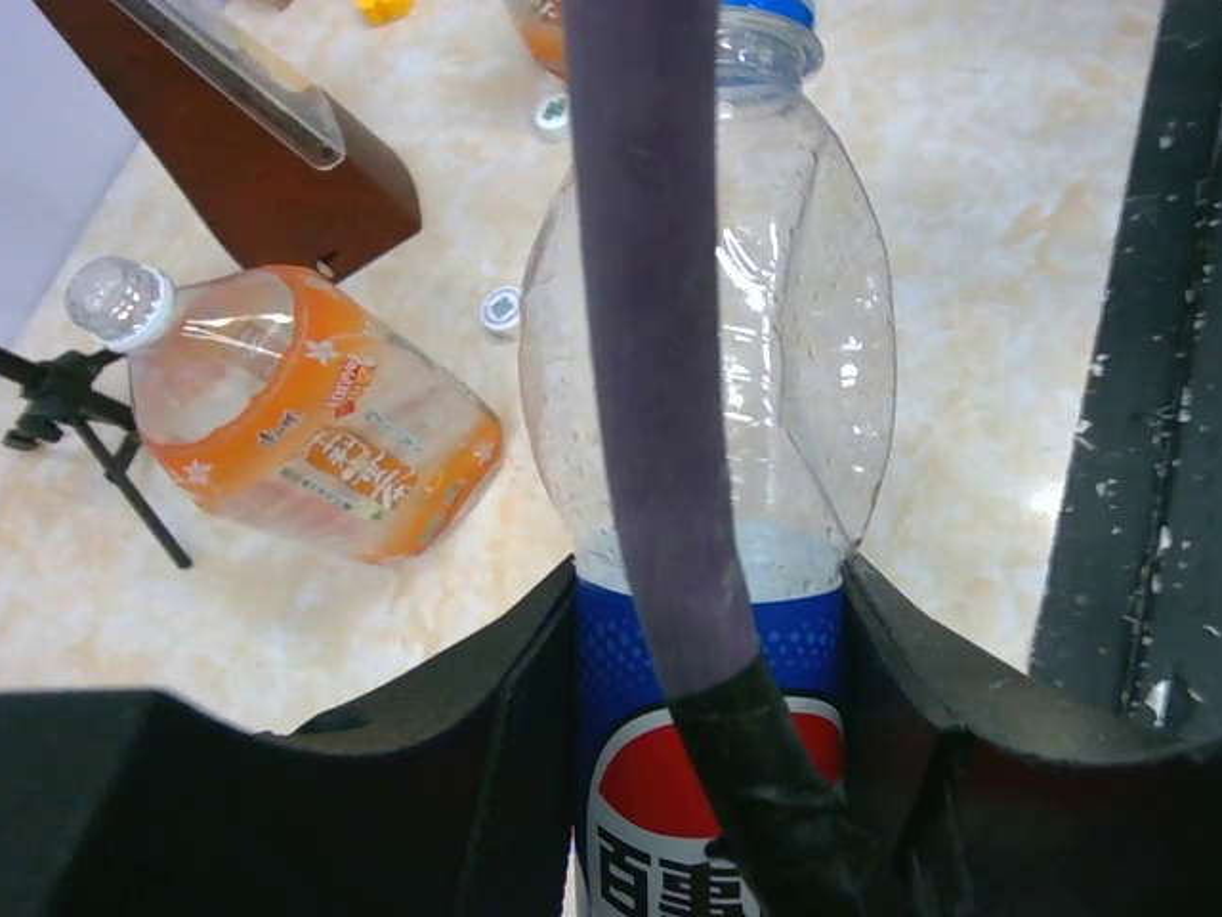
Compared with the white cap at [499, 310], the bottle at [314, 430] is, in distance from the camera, closer.
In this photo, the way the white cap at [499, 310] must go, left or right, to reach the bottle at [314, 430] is left.
